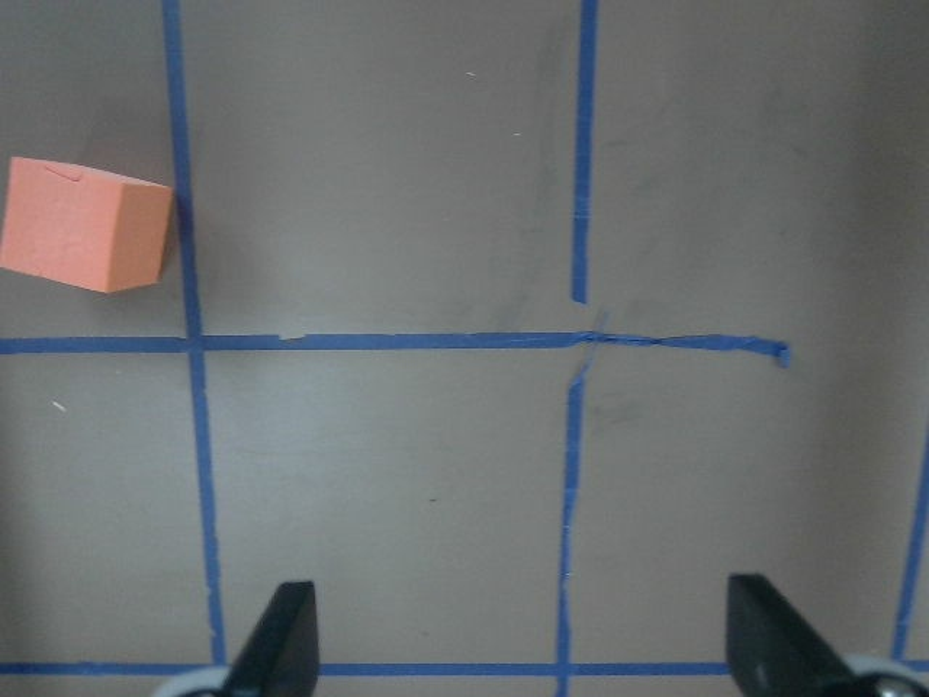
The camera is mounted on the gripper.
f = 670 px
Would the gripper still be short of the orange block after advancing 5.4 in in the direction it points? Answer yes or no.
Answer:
yes
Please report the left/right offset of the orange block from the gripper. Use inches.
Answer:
left 8.6
